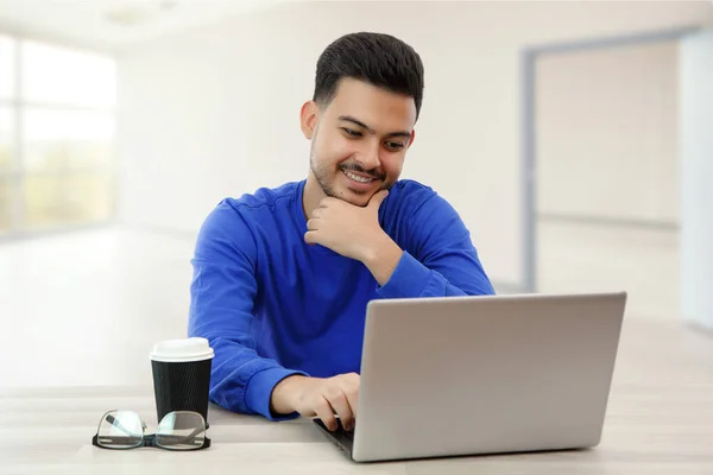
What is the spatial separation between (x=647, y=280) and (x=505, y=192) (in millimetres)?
1421

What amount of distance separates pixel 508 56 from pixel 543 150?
24.2 ft

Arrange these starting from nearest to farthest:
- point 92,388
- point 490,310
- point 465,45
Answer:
point 490,310
point 92,388
point 465,45

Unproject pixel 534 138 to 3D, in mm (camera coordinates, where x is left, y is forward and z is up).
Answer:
(-1305, 6812, 729)

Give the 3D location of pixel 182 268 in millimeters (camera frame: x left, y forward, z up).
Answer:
(1531, 8156, -277)

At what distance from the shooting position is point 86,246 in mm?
10250

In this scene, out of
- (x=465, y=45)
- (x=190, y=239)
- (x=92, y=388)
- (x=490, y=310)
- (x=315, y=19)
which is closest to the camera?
(x=490, y=310)

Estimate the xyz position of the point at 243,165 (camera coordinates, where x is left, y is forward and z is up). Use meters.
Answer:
(1.29, 10.52, 0.82)

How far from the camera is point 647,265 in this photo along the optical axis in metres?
8.27

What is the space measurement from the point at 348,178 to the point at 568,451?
25.4 inches

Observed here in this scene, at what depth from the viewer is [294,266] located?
164 centimetres

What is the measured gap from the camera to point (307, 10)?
9367 millimetres

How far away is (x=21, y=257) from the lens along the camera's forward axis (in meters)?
9.05

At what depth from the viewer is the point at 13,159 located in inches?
426

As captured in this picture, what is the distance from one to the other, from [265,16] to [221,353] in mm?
9066

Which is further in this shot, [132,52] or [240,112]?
[132,52]

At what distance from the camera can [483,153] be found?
711 centimetres

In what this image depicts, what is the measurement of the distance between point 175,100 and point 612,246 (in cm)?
563

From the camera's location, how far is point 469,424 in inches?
42.6

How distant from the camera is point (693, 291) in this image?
5.50 meters

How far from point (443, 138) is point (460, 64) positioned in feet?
1.98

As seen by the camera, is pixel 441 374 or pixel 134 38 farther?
pixel 134 38

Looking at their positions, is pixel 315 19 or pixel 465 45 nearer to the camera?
pixel 465 45
